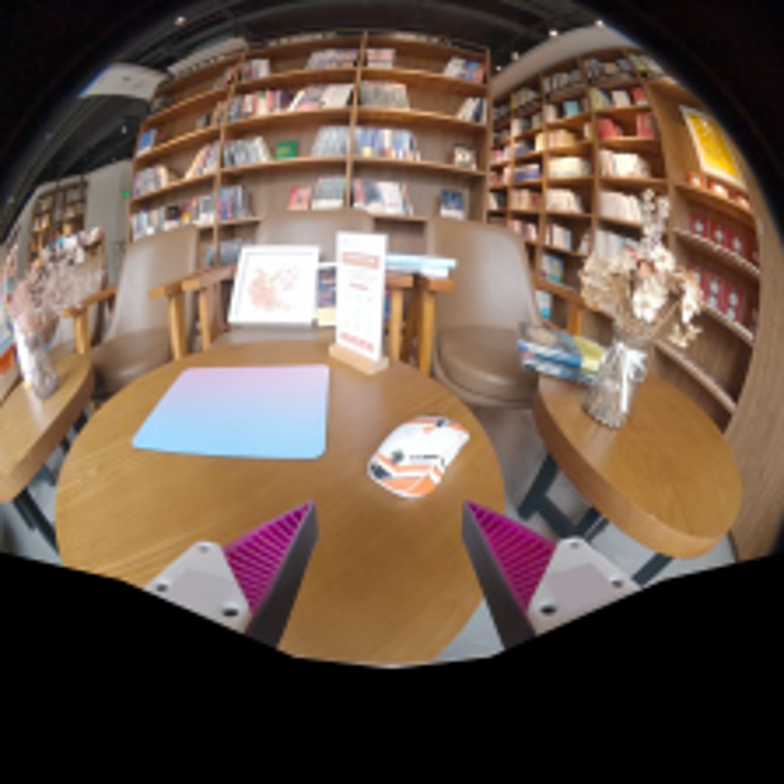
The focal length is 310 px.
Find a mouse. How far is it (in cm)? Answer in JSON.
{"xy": [411, 460], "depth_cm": 27.5}
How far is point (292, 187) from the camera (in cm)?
169.4
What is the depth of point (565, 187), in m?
2.01
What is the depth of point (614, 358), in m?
0.36
